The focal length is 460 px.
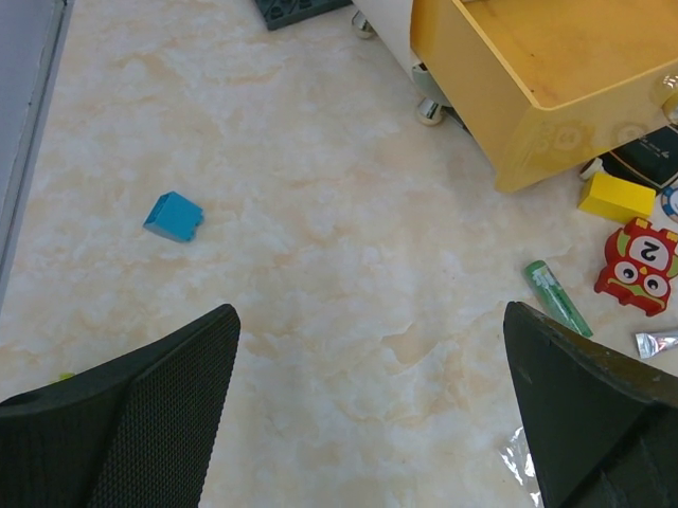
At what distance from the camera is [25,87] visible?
0.52 meters

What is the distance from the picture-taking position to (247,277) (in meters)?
0.38

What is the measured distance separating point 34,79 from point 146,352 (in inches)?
22.41

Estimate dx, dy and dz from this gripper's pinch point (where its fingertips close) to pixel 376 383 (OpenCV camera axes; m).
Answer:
(0.018, 0.077, 0.190)

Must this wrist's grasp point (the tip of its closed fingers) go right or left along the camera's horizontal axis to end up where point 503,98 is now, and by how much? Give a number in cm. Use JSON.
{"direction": "right", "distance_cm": 7.7}

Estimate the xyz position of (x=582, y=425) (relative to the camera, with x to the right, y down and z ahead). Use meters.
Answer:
(0.050, 0.036, 0.090)

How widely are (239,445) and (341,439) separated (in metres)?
0.07

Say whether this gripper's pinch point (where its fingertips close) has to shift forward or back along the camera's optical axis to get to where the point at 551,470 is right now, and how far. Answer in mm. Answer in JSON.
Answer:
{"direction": "back", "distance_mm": 42}

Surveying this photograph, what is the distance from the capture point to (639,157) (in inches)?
14.58

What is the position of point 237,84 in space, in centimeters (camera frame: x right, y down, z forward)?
(-9.9, -16.7, 45.7)

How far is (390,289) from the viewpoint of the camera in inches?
14.38

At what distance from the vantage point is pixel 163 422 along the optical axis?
9.8 centimetres

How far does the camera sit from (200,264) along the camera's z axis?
1.272 ft

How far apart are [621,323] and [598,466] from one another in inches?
12.07

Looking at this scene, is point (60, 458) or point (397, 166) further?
point (397, 166)

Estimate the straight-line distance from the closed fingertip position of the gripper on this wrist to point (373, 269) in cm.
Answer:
22.5

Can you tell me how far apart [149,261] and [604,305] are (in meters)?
0.37

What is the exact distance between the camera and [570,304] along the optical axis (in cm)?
33.2

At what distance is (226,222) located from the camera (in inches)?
15.76

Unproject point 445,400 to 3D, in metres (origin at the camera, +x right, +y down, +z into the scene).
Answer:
(0.078, 0.107, 0.330)

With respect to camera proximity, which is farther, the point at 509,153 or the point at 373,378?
the point at 373,378

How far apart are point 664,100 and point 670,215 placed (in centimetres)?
15.8

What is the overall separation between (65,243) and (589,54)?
0.44 metres

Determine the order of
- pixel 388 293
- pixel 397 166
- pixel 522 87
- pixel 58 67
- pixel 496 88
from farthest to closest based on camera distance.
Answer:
1. pixel 58 67
2. pixel 397 166
3. pixel 388 293
4. pixel 496 88
5. pixel 522 87

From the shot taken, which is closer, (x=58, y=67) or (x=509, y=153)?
(x=509, y=153)

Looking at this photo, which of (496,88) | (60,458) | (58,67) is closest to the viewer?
(60,458)

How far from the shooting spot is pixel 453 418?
12.79 inches
